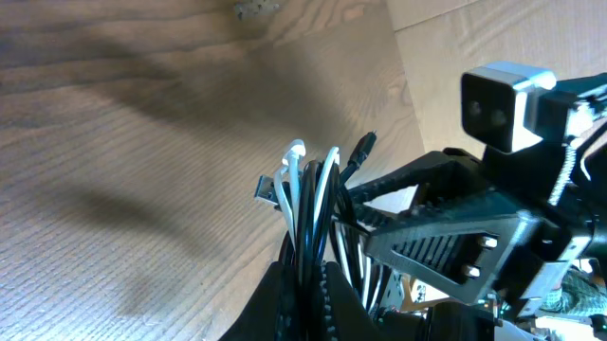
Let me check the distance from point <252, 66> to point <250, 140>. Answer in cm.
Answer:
8.1 cm
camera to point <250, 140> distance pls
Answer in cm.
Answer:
31.5 cm
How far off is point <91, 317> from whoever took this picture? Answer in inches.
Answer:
7.4 in
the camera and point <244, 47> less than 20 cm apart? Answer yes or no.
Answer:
no
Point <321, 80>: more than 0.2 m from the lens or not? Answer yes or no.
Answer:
yes
